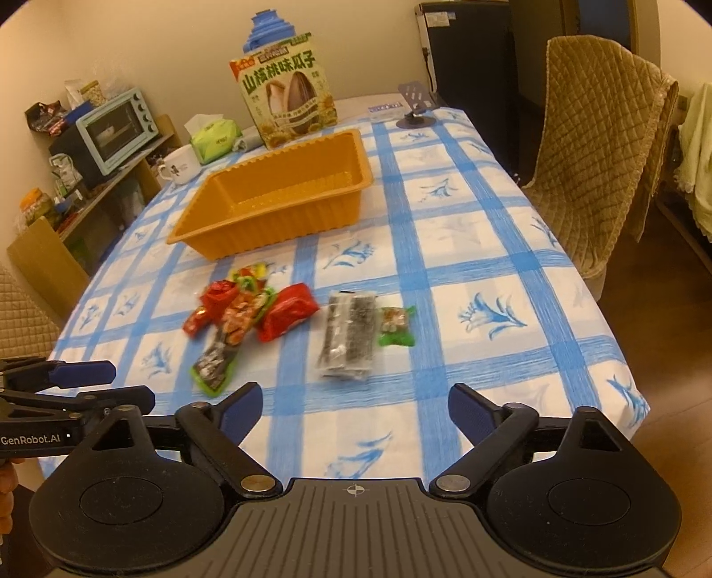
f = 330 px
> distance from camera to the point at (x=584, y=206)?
approximately 71 centimeters
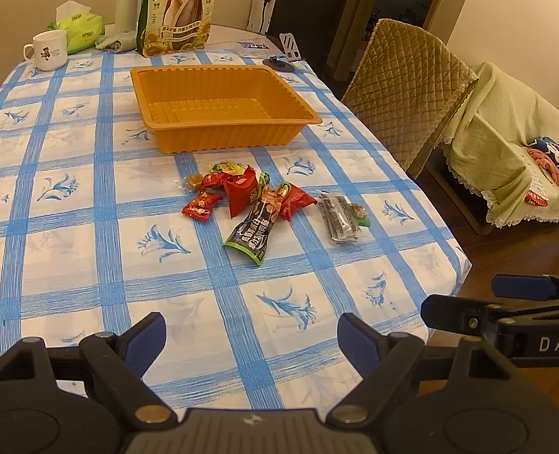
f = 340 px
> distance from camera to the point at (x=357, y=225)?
approximately 45 centimeters
